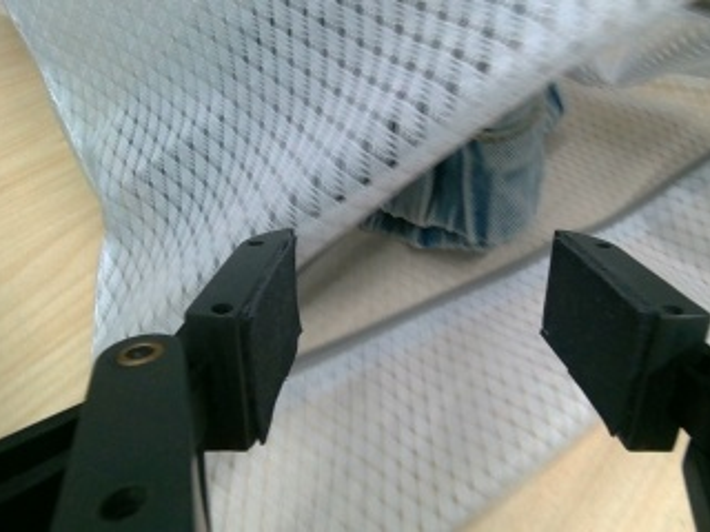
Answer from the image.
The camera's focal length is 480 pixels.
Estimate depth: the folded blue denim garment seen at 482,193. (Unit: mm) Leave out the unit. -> 191
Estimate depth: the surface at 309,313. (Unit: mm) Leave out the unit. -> 192
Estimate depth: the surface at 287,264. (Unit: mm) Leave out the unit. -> 98
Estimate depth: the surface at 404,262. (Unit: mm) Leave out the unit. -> 207
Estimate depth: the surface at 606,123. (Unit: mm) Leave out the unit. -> 259
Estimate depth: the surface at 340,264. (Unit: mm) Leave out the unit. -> 206
